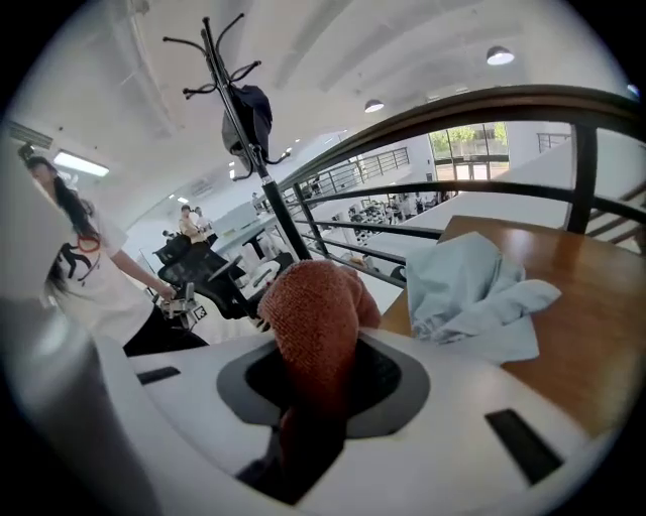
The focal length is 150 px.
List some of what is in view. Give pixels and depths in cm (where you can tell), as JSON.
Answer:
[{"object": "rust-coloured cloth", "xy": [312, 313], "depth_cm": 7.1}, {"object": "crumpled pale-blue rag", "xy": [470, 292]}]

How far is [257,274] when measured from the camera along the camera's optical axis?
1090mm

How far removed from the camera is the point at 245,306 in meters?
0.831

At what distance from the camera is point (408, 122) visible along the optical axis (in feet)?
1.076

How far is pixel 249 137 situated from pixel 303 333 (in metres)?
0.561

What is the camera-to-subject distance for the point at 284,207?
20.48 inches

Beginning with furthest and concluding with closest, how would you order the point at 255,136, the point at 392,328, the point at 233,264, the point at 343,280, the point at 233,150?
the point at 233,264 > the point at 233,150 > the point at 255,136 > the point at 392,328 > the point at 343,280

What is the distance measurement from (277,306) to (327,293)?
0.026 metres

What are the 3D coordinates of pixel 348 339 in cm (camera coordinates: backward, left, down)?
(-7.5, -1.3, 4.6)

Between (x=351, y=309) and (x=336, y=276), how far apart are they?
0.020 metres

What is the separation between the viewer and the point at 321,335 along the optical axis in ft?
0.224

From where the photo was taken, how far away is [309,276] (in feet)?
0.256

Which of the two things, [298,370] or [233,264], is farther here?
[233,264]

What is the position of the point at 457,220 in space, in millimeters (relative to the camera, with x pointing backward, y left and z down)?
(-296, -321, -79)

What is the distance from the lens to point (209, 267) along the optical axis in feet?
3.684

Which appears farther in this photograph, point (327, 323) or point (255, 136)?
point (255, 136)

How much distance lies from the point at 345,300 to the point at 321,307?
1.5 cm

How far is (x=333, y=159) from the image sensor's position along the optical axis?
0.650 m
